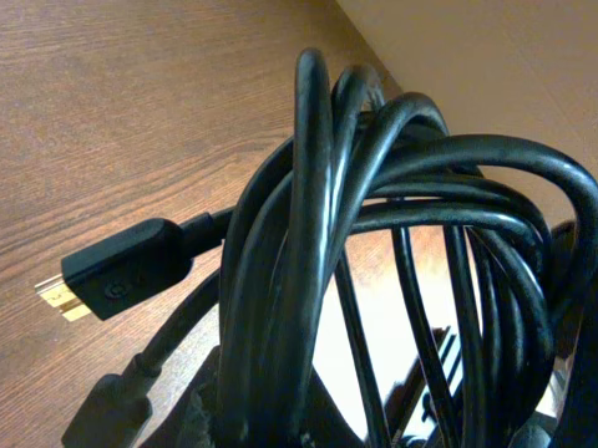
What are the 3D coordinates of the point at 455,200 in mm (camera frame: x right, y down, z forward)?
(36, -5, 96)

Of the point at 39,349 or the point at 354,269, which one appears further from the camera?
the point at 354,269

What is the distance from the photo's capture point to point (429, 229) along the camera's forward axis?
0.644 m

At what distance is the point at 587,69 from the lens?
623 millimetres

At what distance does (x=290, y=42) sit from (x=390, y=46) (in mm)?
236

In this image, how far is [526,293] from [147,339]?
28.1cm

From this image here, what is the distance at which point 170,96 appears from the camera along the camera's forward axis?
1.415ft

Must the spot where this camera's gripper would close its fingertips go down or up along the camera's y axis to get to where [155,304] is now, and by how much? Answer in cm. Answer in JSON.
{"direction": "down", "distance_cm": 3.3}

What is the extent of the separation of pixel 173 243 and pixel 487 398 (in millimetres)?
92

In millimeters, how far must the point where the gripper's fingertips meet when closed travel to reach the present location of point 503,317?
65

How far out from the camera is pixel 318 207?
6.5 cm

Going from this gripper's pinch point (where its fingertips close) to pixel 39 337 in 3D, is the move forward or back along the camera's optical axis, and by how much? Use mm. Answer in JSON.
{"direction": "forward", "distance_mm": 172}

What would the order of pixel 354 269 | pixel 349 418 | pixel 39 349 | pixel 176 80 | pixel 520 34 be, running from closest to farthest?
pixel 39 349 → pixel 349 418 → pixel 176 80 → pixel 354 269 → pixel 520 34

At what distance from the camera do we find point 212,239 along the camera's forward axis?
9.8cm

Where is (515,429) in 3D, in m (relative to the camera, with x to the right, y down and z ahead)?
(0.058, 0.056, 0.113)

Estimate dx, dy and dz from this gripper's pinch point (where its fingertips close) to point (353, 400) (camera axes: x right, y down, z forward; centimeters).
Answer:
(6.3, 14.6, 32.3)

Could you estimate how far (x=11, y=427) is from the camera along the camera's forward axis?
238 millimetres

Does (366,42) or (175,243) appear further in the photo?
(366,42)

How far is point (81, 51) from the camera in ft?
1.261

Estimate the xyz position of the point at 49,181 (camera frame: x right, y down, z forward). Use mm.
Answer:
(-205, -35, 313)

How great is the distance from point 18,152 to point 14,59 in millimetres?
98

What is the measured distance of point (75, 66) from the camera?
372 mm

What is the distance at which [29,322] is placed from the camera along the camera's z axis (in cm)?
26.6

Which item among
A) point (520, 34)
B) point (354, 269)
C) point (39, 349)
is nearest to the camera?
point (39, 349)

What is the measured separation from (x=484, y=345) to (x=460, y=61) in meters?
0.713

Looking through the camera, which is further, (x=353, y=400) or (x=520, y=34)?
(x=520, y=34)

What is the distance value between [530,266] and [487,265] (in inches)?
0.43
